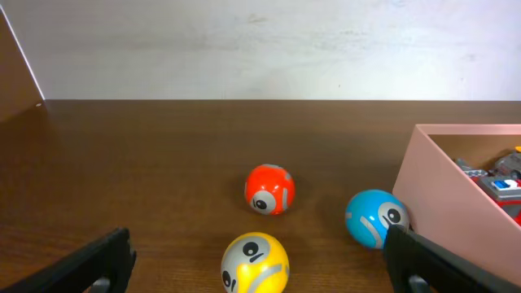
Going from the bottom of the image toward the top, which do you get to later: the yellow ball at [256, 263] or the red ball at [270, 184]?

the red ball

Treating the image as a 2D array with row 0 at the bottom, is the yellow ball at [256, 263] in a lower-numbered row than the red ball at [270, 184]?

yes

